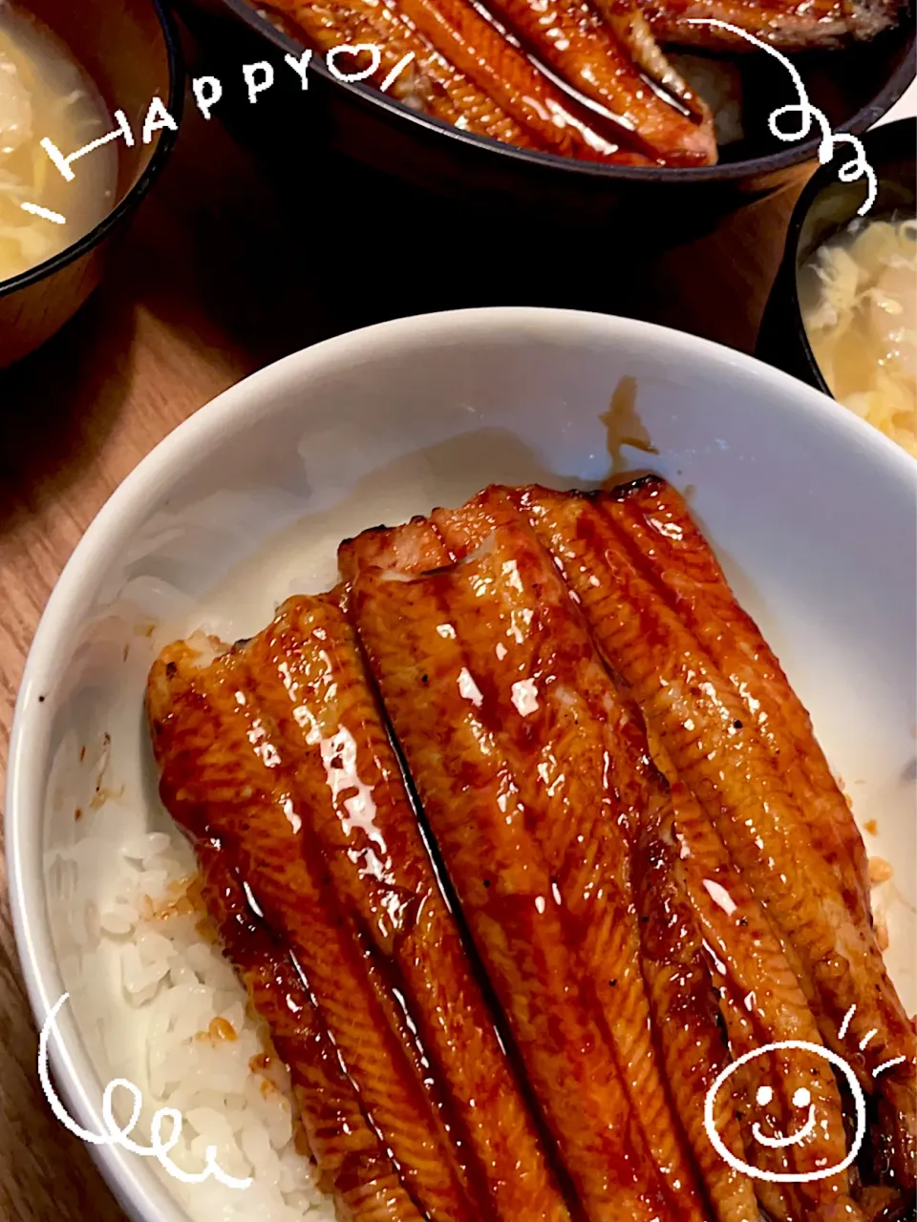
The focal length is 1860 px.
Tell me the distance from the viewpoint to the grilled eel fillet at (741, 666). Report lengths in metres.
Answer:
About 0.290 metres from the camera.
